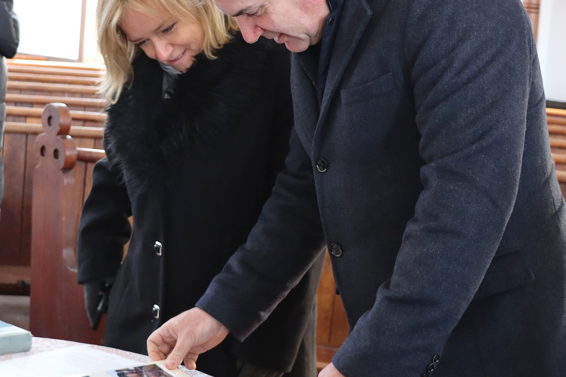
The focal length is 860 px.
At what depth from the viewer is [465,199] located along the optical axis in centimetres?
116

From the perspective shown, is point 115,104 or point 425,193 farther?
point 115,104

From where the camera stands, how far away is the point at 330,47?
1326mm

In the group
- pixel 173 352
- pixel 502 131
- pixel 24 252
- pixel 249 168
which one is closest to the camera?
pixel 502 131

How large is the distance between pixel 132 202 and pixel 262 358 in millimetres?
441

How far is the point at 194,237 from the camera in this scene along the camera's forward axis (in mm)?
1821

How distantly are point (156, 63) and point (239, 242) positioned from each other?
44 cm

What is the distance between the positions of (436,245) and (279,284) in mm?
493

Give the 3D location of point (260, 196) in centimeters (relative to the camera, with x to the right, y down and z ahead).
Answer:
(-5, 2, 182)

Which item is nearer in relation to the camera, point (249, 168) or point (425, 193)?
point (425, 193)

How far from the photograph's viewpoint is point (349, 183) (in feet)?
4.34

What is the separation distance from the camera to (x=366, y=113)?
1281 millimetres

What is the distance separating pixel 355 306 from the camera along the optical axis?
1.40 m

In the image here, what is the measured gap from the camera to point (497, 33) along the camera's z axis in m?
1.18

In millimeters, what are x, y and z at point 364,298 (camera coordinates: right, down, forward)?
(129, 175, 1379)

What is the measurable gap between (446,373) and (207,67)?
812mm

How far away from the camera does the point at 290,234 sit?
1609 mm

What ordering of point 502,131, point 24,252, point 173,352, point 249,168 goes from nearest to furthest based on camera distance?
point 502,131 → point 173,352 → point 249,168 → point 24,252

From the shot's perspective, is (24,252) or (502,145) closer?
(502,145)

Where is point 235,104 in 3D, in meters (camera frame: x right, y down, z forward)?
(-0.10, -0.17, 1.76)

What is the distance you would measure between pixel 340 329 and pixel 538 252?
198cm

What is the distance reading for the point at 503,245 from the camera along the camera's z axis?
128 cm

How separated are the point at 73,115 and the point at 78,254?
212 cm
